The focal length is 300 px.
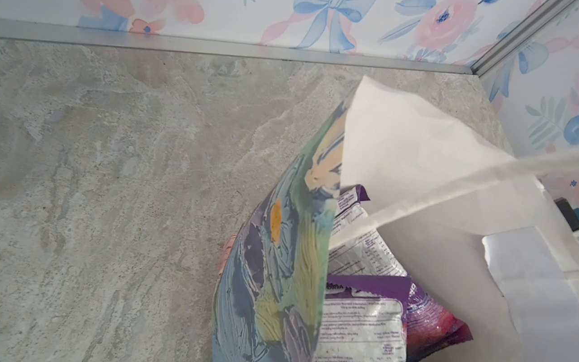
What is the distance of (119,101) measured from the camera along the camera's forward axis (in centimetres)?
36.4

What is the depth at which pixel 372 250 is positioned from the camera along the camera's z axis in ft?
0.643

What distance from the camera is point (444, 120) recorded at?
14.0 cm

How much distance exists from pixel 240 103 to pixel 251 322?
32.5 cm

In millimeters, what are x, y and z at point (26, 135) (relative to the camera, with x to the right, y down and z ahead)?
(-251, -39, 315)

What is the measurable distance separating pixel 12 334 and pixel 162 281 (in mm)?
112

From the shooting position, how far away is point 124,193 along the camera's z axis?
1.072ft

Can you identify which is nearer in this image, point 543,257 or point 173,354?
point 543,257

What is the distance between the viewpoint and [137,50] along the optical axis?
0.398m

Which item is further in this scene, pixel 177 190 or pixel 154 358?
pixel 177 190

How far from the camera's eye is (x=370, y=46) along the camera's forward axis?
595 millimetres

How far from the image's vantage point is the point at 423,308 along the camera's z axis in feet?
0.685

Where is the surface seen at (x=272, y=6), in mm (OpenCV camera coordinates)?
(-22, -230, 458)

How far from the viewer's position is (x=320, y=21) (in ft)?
1.665

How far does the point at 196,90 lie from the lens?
40.9 centimetres

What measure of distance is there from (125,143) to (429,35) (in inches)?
23.25

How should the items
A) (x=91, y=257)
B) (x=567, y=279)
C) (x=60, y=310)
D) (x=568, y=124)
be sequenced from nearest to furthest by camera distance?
(x=567, y=279), (x=60, y=310), (x=91, y=257), (x=568, y=124)

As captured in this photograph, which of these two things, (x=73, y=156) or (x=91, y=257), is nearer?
(x=91, y=257)

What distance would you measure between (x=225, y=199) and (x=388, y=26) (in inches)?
17.06

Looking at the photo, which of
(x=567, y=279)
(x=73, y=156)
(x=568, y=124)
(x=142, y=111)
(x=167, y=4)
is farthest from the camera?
(x=568, y=124)

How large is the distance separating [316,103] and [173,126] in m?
0.217

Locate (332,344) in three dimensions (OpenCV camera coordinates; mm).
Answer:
(25, 87, 162)

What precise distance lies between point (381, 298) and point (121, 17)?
0.430m
